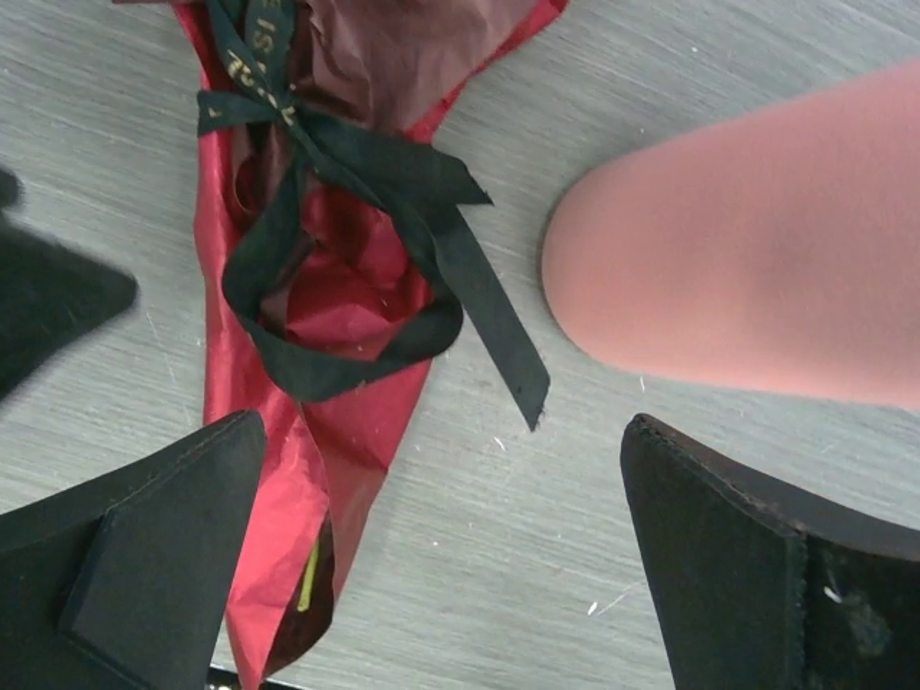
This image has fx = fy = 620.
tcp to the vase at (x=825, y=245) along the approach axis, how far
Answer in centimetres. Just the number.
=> 4.3
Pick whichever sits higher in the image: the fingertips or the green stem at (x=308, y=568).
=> the fingertips
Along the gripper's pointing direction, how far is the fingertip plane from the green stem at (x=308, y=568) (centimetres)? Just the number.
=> 3.5
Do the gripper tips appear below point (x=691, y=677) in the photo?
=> no
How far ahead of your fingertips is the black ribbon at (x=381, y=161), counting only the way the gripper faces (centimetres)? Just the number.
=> 15.1
